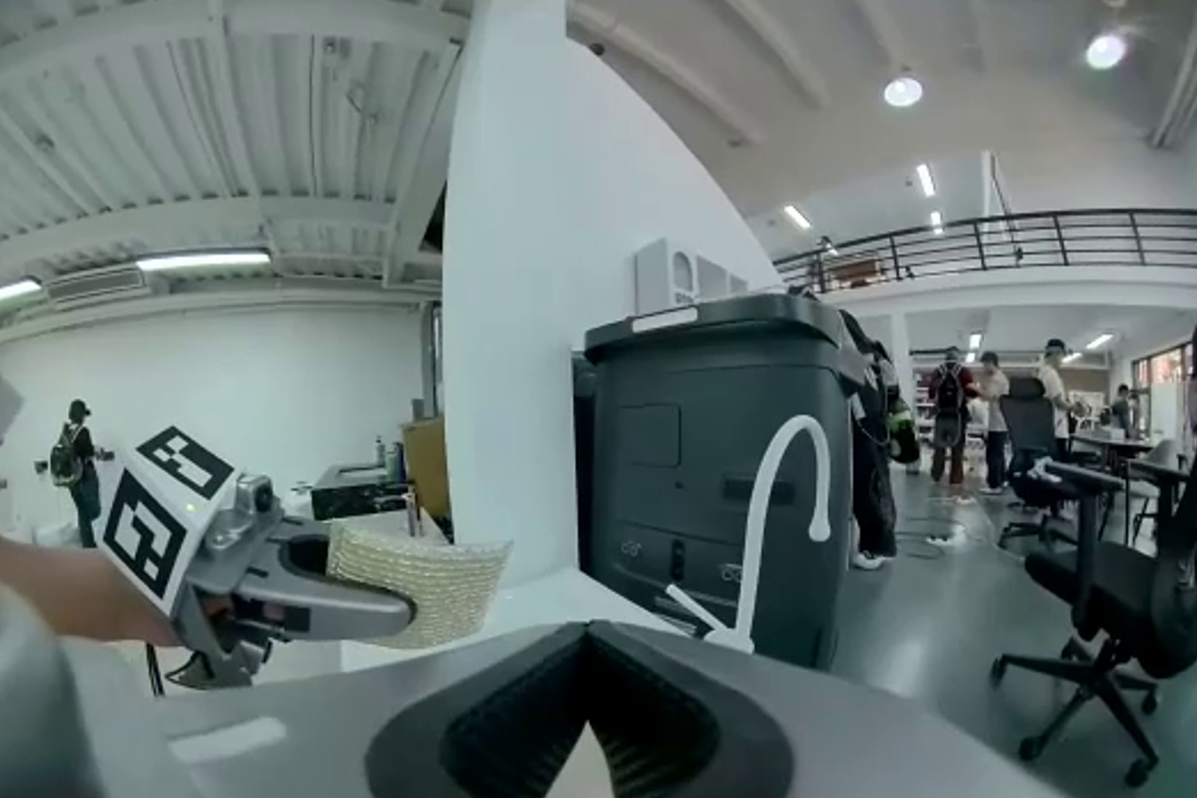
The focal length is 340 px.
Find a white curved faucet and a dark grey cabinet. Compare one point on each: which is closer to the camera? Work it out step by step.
White curved faucet: at (753, 530), depth ≈ 29.5 cm
Dark grey cabinet: at (718, 464), depth ≈ 58.0 cm
Compare the depths: 29.5 < 58.0
Closer: white curved faucet
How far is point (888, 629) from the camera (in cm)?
109.9
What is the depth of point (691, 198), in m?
2.148
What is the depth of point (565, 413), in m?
0.740
